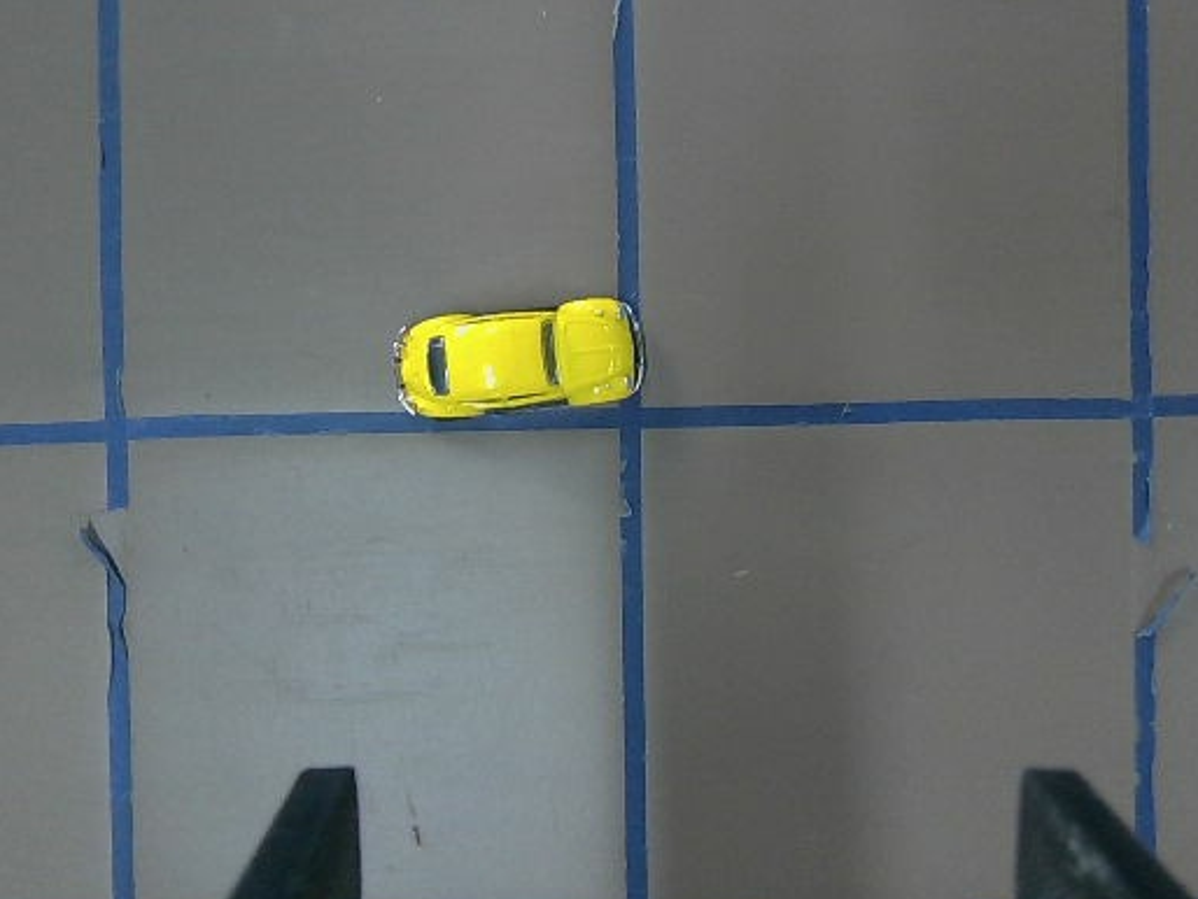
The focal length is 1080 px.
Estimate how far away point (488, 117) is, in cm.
50.6
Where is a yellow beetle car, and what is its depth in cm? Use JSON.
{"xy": [462, 366], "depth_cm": 46.9}
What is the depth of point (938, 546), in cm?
50.9
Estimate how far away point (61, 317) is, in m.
0.504
